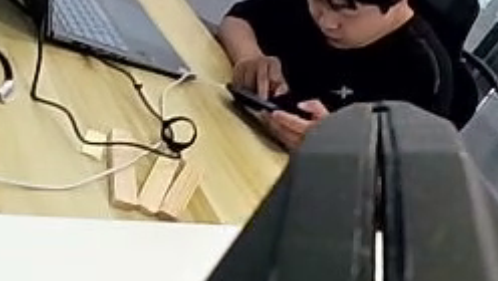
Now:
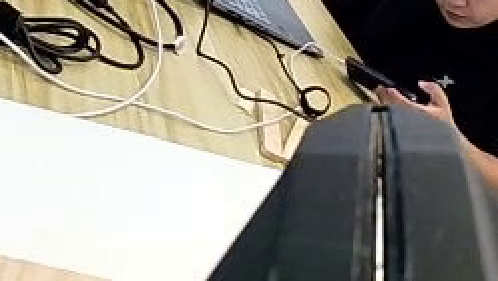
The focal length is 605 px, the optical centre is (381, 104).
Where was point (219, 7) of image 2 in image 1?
[63, 39]
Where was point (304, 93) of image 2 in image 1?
[167, 125]
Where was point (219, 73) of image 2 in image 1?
[59, 118]
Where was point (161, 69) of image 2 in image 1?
out of view
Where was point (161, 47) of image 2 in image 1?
out of view
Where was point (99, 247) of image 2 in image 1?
out of view
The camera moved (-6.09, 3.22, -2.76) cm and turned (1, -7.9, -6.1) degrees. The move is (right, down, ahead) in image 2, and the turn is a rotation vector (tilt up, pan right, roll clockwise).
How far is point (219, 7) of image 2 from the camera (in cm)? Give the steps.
Match in image 1: (63, 39)
Lens distortion: small
Corrected for the turn = (63, 39) rotated by (-1, 7.9, 6.1) degrees = (171, 26)
Shift in x = 171 - 219 = -48 px
Pixels from centre = 171 - 381 = -210 px
Depth = (focal length * move right - pixels from centre * move ahead) / shift = (605 * (-6.09) - (-210) * (-2.76)) / (-48) = (-3684.45 - 579.6) / (-48) = -4264.05 / (-48) = 88.8 cm
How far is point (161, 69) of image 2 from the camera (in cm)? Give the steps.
Match in image 1: out of view, so can't triangulate
Depth by eye ~ 66.4 cm
